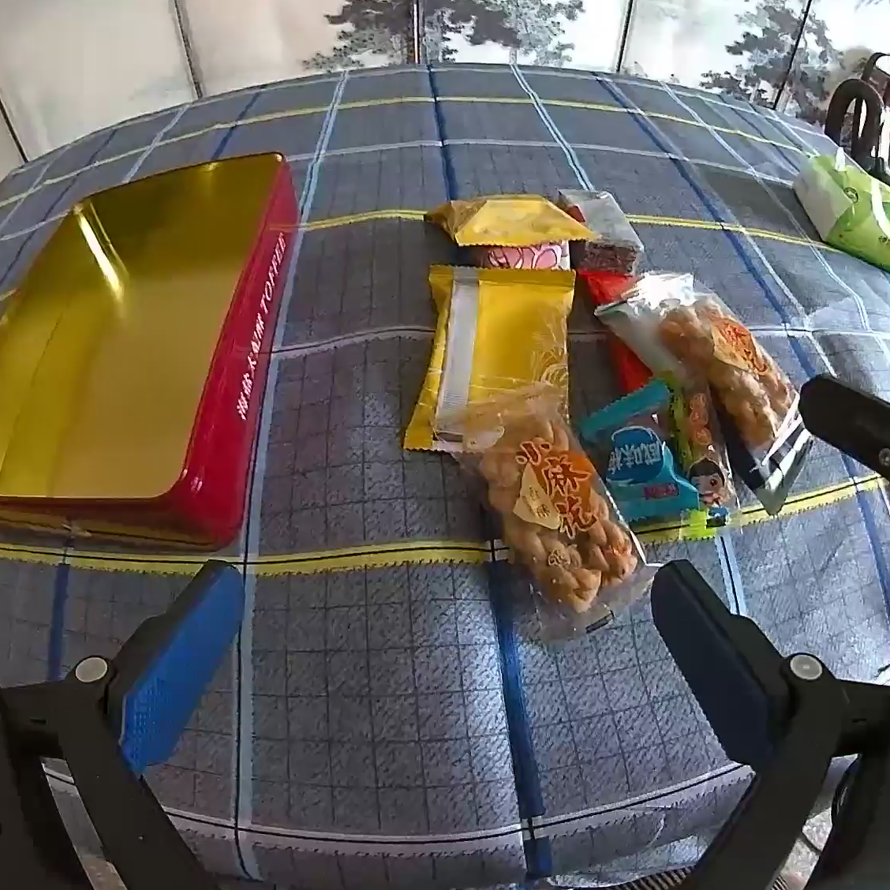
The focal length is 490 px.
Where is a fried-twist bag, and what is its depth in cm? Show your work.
Position in the image: (566, 529)
Edge pixels: (501, 529), (600, 480)
Size in pixels = sqrt((600 - 501)^2 + (529 - 480)^2) = 110 px
Actual size: about 4.2 cm
Depth = focal length * actual size / size in pixels = 490 * 4.2 / 110 = 18.7 cm
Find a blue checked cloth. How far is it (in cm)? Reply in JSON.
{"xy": [386, 743], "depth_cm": 14.1}
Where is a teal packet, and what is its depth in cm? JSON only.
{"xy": [627, 437], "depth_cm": 18.5}
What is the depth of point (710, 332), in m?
0.184
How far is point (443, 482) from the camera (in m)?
0.199
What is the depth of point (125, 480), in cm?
20.2
